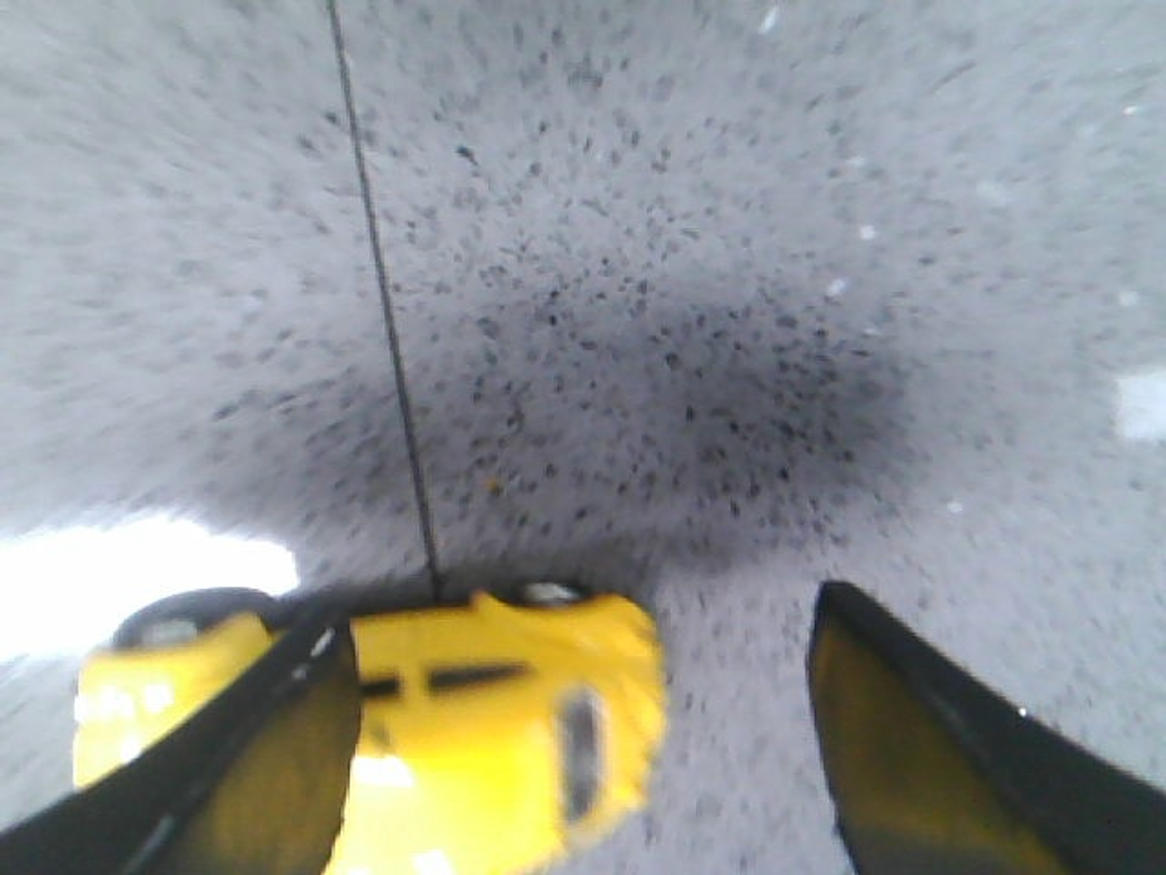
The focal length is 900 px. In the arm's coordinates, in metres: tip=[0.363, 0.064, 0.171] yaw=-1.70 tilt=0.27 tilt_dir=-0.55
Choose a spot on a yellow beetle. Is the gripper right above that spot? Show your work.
Yellow beetle: pixel (512, 724)
Spot straight below the gripper: (561, 543)
Gap right in the image ≈ -0.012 m
Gap up in the image ≈ -0.020 m
Image right, in the arm's axes = (cos(yaw), sin(yaw)) = (cos(-1.70), sin(-1.70)) = (-0.129, -0.992)
Image up, in the arm's axes = (-sin(yaw), cos(yaw)) = (0.992, -0.129)
Move = gap right × image right + gap up × image up = -0.012 × (-0.129, -0.992) + (-0.020) × (0.992, -0.129) = (-0.018, 0.014) m
Target = tip + move = (0.363, 0.064) + (-0.018, 0.014) = (0.345, 0.078) m
Length of the move = √((-0.018)² + 0.014²) = 0.023 m
Lined up (within 0.02 m)? 0.023 ≥ 0.02, so no
